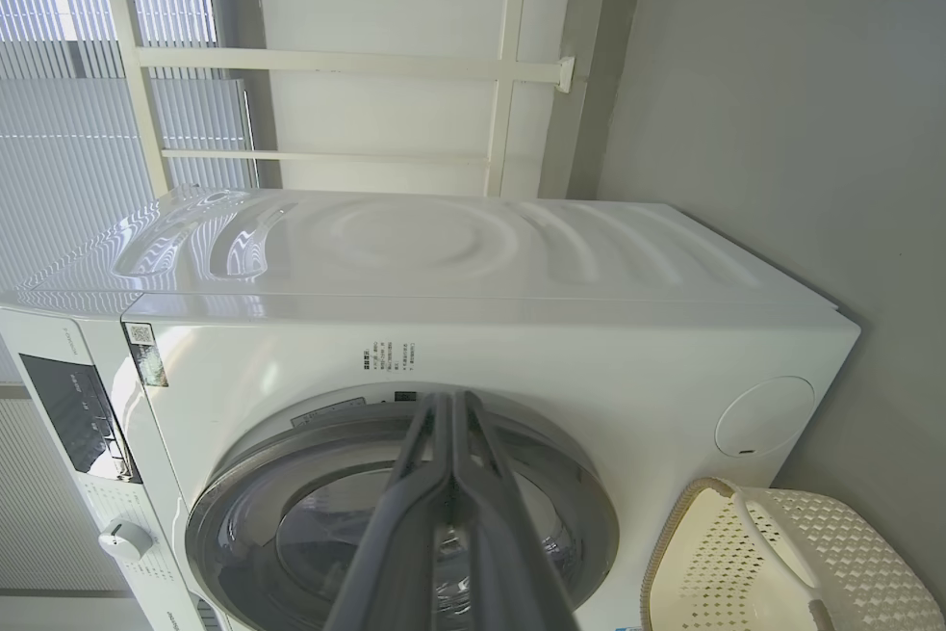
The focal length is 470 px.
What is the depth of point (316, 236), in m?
0.532
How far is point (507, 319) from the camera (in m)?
0.404
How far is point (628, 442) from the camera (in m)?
0.478
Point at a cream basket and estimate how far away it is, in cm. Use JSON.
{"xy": [822, 591], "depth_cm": 34.0}
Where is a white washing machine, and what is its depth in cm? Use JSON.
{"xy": [438, 261], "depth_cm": 49.3}
